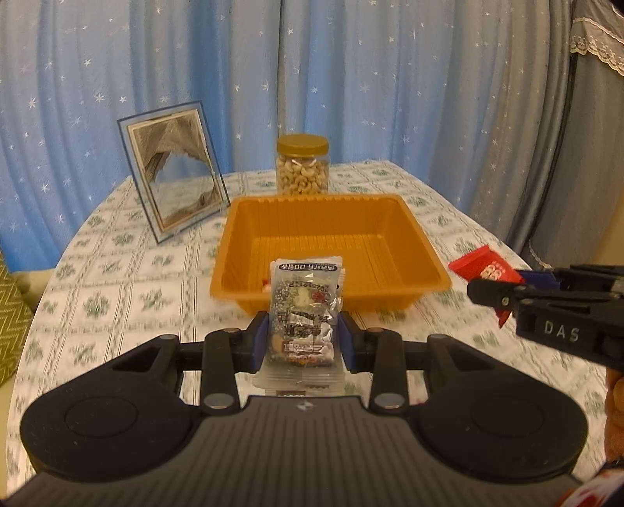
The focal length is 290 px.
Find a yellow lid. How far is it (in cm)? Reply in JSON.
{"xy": [293, 145], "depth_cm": 47.5}
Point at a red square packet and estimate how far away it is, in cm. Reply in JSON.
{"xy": [482, 263], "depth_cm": 18.8}
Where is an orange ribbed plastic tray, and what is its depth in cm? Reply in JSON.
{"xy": [390, 261], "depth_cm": 43.4}
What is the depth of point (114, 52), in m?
0.49
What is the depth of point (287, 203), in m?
0.45
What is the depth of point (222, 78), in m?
0.64
